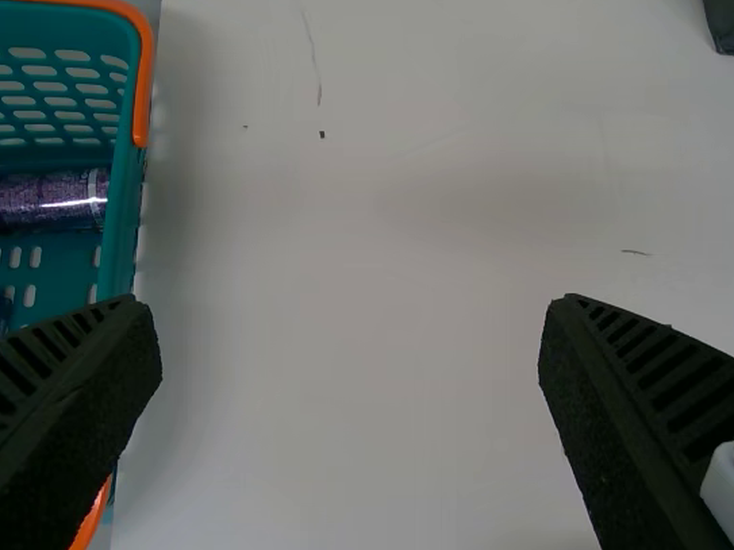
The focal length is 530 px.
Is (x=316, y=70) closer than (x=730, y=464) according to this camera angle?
No

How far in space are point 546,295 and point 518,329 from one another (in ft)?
0.114

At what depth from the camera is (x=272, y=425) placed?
34.5 cm

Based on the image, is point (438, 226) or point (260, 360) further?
point (438, 226)

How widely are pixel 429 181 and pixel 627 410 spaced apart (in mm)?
334

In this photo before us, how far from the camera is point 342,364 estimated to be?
0.359 metres

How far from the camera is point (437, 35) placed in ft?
1.439

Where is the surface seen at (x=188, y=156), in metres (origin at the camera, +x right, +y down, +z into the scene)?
(-0.132, -0.088, 0.393)

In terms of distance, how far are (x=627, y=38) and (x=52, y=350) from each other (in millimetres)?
512

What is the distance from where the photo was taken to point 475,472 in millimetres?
345

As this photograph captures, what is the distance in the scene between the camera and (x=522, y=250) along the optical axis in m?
0.390

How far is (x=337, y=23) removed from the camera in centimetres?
43.5

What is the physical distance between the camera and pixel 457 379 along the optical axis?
36.1 centimetres

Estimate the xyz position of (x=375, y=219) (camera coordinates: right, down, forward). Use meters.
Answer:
(0.006, -0.041, 0.389)

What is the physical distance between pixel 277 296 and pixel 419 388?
116 mm

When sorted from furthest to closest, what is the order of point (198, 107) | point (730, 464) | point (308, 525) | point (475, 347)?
point (198, 107) → point (475, 347) → point (308, 525) → point (730, 464)

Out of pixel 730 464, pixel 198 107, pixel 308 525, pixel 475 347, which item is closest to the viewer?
pixel 730 464

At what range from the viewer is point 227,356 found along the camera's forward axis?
1.165 feet

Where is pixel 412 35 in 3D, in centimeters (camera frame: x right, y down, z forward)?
(3.9, -20.1, 43.7)

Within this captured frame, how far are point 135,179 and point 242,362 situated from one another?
137 mm

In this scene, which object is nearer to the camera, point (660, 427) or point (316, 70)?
point (660, 427)

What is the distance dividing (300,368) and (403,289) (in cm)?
8.9

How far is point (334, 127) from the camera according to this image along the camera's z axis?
0.407 metres
